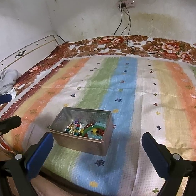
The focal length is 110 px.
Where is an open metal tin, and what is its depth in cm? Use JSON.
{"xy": [80, 145], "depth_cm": 23.8}
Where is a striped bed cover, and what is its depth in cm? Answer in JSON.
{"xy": [161, 102], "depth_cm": 35.7}
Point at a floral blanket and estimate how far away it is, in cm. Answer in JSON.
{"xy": [161, 44], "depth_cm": 75.6}
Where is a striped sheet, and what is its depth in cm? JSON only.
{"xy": [125, 87], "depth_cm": 44.2}
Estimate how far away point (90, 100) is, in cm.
41.9
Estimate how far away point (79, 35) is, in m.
1.159
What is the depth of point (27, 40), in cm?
88.3
